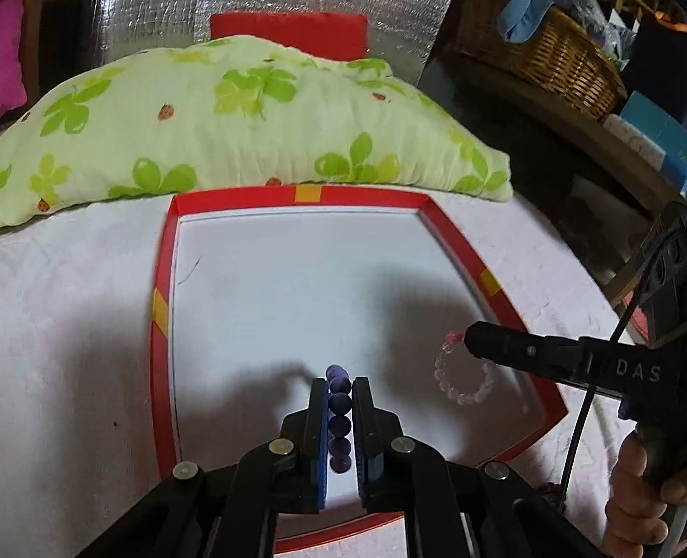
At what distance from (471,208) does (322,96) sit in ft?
0.862

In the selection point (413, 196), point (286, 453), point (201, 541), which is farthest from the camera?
point (413, 196)

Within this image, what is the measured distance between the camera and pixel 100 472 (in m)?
0.104

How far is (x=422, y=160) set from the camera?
37.7 centimetres

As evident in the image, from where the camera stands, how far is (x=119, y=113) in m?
0.223

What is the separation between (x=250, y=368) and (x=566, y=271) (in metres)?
0.484

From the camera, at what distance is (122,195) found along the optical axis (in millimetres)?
259

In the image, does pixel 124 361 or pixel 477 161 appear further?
pixel 477 161

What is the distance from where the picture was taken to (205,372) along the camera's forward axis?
6.40 inches

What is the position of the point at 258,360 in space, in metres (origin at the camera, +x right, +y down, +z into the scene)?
(-0.052, 0.049, 0.177)

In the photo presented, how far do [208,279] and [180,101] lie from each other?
0.208m

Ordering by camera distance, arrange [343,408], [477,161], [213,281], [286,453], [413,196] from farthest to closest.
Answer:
[477,161], [413,196], [213,281], [343,408], [286,453]

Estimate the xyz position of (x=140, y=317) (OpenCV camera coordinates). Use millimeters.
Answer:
(-142, 24, 180)

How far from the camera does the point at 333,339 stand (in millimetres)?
200

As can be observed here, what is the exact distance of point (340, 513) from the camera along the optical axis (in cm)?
12.5

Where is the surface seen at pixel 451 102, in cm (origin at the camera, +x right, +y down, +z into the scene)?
(37.2, -61.7, 88.5)

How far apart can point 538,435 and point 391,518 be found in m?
0.126

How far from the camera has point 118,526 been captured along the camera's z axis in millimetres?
37

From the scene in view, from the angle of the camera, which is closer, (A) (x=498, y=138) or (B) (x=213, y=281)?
(B) (x=213, y=281)

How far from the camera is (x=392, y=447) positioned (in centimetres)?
7.5

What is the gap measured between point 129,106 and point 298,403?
13.14 inches

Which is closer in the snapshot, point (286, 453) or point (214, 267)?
point (286, 453)

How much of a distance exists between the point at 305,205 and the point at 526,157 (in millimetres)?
916
